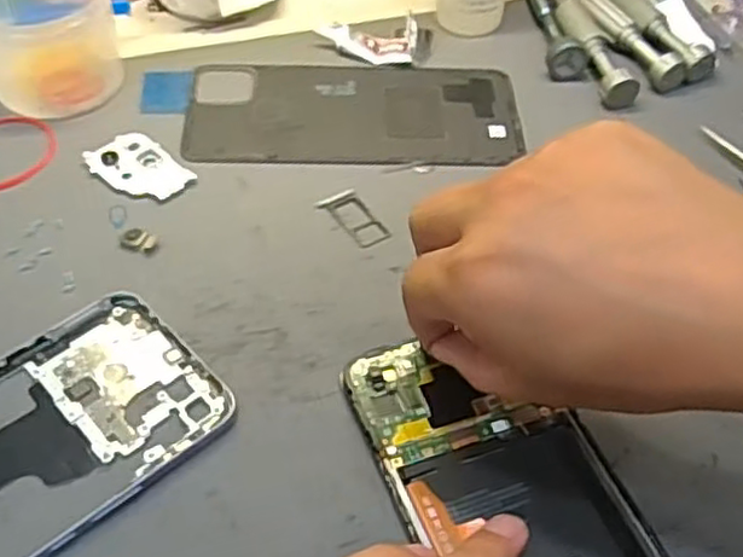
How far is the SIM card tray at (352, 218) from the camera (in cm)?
34.5
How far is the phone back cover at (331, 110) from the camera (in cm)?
38.3
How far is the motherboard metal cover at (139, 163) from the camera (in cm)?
35.5
